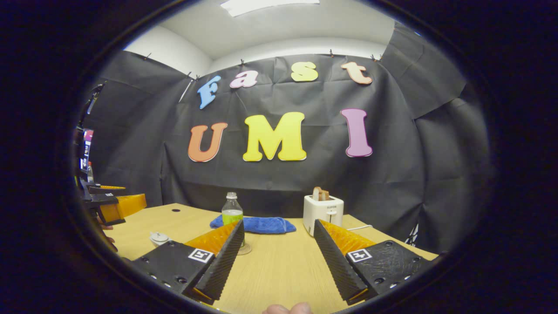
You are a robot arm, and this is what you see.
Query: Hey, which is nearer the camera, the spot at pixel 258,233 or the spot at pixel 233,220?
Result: The spot at pixel 233,220.
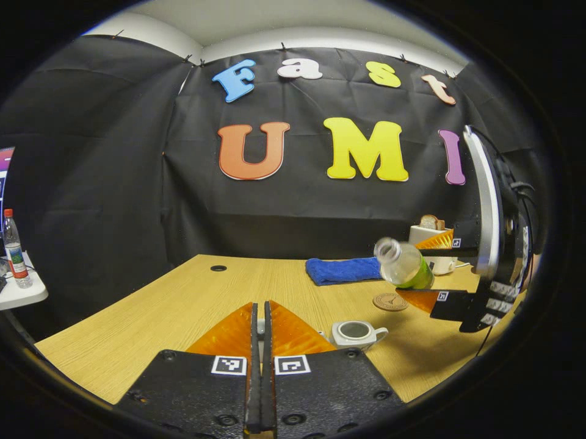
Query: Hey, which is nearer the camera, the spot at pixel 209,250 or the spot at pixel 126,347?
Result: The spot at pixel 126,347.
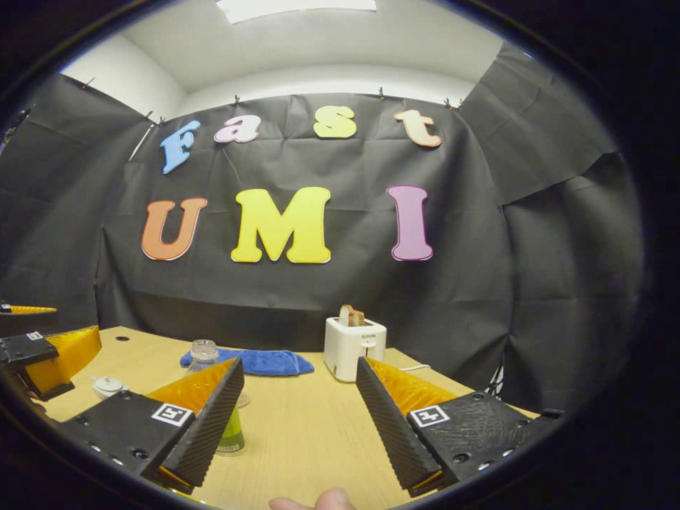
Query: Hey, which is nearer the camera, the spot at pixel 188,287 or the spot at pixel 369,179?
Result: The spot at pixel 188,287.
